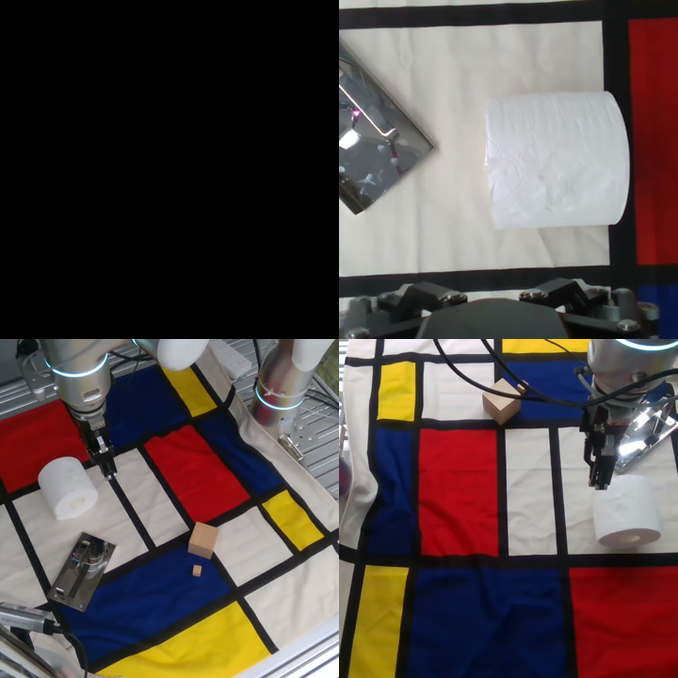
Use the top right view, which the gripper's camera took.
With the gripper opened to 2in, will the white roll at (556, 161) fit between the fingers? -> Nope.
